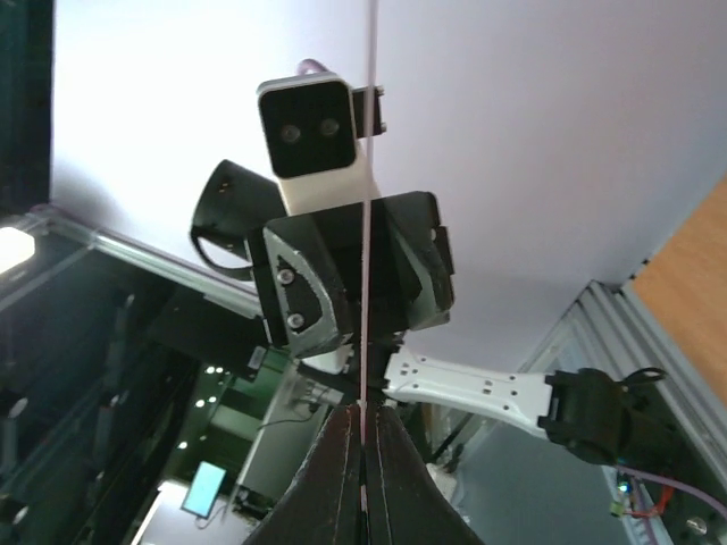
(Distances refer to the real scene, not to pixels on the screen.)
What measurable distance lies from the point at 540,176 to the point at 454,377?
354 mm

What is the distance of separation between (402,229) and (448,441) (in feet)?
3.184

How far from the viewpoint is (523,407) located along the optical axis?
47.3 centimetres

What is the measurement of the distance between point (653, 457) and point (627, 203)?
382mm

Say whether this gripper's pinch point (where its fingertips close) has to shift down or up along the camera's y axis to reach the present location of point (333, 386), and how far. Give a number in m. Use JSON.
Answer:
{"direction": "down", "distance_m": 0.116}

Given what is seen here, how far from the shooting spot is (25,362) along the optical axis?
2958 millimetres

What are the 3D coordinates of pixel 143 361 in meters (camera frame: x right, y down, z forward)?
(-2.111, 0.901, 4.331)

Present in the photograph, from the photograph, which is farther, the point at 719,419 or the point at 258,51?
the point at 258,51

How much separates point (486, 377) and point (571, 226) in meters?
0.344

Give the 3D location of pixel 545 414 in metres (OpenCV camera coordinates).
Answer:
(0.193, 0.151, 0.462)

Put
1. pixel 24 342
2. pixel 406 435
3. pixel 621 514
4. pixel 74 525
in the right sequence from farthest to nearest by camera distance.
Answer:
pixel 74 525
pixel 24 342
pixel 621 514
pixel 406 435

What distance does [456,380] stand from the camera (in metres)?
0.514

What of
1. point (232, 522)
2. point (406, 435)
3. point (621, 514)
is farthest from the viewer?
point (232, 522)

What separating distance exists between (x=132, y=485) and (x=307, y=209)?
4853 mm

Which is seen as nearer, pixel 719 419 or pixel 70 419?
pixel 719 419

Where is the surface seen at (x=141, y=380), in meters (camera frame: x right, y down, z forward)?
(-2.154, 1.099, 4.370)

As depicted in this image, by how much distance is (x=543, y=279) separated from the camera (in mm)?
764

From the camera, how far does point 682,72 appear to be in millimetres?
588

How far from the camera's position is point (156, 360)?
448.9 centimetres

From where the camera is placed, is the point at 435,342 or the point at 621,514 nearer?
the point at 621,514

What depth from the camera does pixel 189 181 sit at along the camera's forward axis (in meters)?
0.734

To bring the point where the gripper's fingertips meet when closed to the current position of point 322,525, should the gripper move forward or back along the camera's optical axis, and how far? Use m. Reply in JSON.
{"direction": "back", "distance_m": 0.042}

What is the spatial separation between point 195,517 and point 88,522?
1658 millimetres

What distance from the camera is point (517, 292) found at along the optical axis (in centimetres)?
78.3

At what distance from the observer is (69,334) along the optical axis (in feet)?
10.848

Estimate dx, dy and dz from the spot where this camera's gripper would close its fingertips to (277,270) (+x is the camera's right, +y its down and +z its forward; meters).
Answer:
(-0.040, -0.033, 0.118)

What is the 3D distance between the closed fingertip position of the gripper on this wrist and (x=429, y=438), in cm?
114.7
